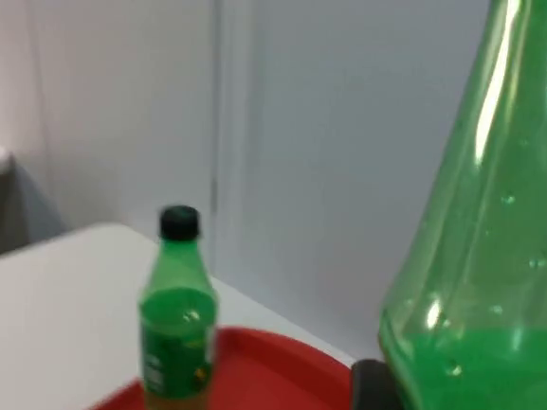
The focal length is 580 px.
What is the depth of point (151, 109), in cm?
74.4
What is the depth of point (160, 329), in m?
0.423
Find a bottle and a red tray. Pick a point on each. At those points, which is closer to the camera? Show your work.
Bottle: at (179, 298), depth ≈ 42.6 cm
Red tray: at (279, 392), depth ≈ 60.8 cm
Compare the depths: 42.6 < 60.8
Closer to the camera: bottle
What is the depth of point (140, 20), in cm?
70.2
